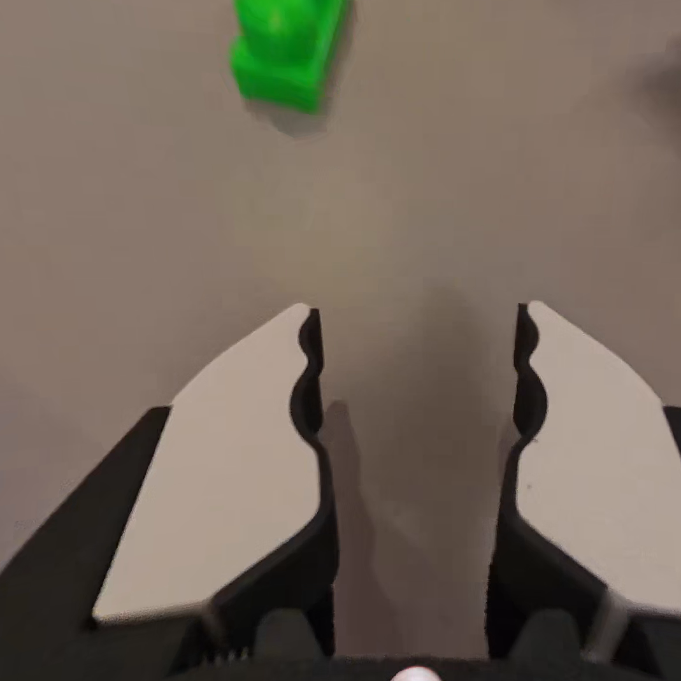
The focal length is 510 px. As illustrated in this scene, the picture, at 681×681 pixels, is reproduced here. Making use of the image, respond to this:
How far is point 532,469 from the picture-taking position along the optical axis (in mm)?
74

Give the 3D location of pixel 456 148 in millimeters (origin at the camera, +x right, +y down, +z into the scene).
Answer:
(50, -80, 206)

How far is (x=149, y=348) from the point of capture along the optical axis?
194mm

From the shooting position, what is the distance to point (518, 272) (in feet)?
0.629

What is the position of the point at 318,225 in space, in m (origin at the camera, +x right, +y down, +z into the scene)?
(-0.006, -0.044, 0.201)

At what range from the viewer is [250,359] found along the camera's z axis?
0.353ft

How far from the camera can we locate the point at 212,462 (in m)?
0.084

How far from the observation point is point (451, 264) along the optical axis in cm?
19.4

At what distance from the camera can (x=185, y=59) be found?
222mm

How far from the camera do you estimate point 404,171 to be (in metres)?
0.205

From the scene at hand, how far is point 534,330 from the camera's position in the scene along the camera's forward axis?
107mm

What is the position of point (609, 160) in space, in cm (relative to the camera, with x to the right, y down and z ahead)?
(11.5, -7.7, 20.1)
